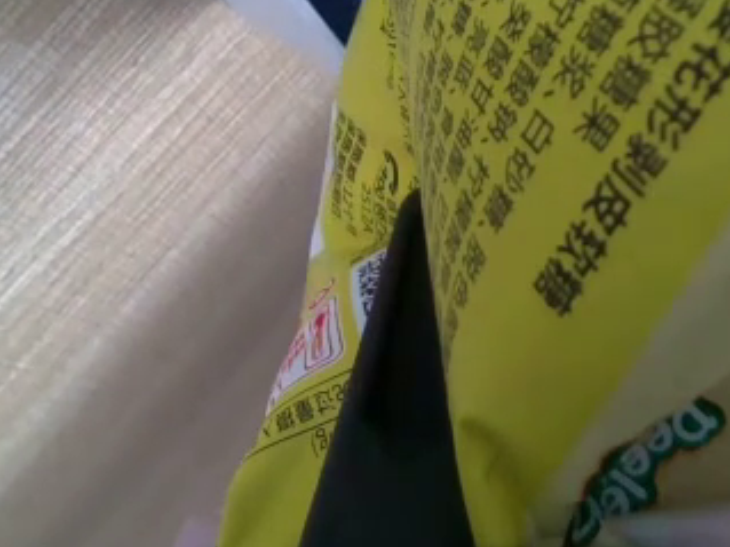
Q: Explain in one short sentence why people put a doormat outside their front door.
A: A doormat lets people wipe dirt and water off their shoes before coming inside.
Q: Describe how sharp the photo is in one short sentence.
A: The photo is soft and somewhat blurry, though the larger printed characters can still be read.
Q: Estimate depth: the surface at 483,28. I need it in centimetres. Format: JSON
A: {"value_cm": 7.0}
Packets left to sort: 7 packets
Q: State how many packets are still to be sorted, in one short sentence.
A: There are 7 packets still to be sorted.
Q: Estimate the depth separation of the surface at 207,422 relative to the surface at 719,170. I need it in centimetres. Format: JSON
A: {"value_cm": 34.5}
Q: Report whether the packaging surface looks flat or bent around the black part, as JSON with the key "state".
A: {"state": "bent"}
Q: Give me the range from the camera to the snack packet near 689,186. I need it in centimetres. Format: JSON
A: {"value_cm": 5.4}
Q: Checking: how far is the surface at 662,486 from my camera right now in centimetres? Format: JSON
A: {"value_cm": 6.5}
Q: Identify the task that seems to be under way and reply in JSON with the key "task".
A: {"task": "handling a yellow candy packet with a gripper"}
